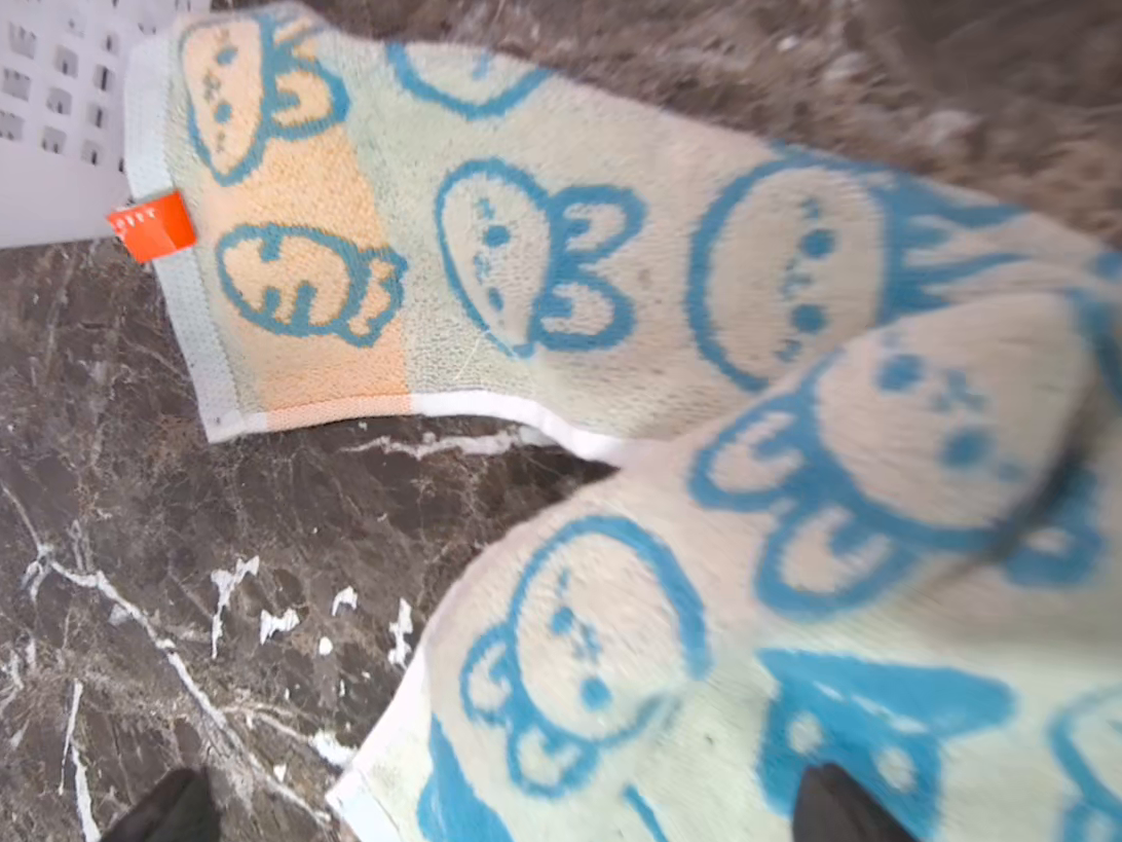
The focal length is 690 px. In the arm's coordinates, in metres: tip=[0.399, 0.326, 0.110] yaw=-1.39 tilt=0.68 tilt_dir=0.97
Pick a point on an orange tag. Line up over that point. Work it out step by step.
Orange tag: pixel (152, 226)
Where the gripper would land: (616, 678)
Offset right in the image ≈ -0.148 m
Offset up in the image ≈ 0.101 m
Image right, in the arm's axes = (cos(yaw), sin(yaw)) = (cos(-1.39), sin(-1.39)) = (0.180, -0.984)
Image up, in the arm's axes = (-sin(yaw), cos(yaw)) = (0.984, 0.180)
Move = offset right × image right + offset up × image up = -0.148 × (0.180, -0.984) + 0.101 × (0.984, 0.180) = (0.073, 0.164) m
Target = tip + move = (0.399, 0.326) + (0.073, 0.164) = (0.472, 0.490) m
Length of the move = √(0.073² + 0.164²) = 0.180 m
Lined up to begin with (within 0.02 m)? 0.180 ≥ 0.02, so no
